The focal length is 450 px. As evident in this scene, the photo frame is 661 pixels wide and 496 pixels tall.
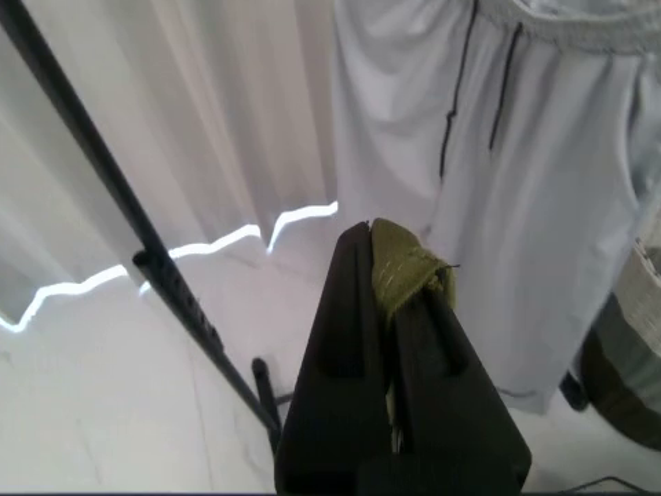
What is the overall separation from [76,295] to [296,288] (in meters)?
0.692

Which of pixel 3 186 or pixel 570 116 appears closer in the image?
pixel 570 116

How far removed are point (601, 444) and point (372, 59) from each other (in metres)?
1.017

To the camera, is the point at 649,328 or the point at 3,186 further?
the point at 3,186

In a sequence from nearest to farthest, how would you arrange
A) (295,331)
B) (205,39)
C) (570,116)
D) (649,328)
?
(570,116)
(649,328)
(205,39)
(295,331)

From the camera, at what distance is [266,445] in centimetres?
107.7

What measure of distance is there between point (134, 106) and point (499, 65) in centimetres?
90.1

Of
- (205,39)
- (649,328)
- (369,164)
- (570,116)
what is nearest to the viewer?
(570,116)

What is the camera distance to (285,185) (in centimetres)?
142.0

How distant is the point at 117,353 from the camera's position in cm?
126.6

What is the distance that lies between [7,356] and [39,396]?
18.9 cm

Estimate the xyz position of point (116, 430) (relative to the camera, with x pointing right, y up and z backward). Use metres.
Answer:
(-0.541, -0.462, -1.132)

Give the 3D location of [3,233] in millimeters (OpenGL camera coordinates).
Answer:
(-861, 38, -1181)

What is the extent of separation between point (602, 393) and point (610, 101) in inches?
34.69

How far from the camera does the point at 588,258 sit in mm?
458

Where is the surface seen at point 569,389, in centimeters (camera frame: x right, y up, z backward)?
(58.1, -34.3, -108.0)

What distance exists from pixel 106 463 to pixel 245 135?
0.889 metres

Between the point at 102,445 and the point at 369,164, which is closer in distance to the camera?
the point at 369,164

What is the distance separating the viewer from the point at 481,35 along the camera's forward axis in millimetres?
412

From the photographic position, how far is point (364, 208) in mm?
730

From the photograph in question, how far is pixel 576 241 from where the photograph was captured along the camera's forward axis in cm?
45.6

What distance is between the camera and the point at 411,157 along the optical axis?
1.885ft

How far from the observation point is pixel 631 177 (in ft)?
1.272
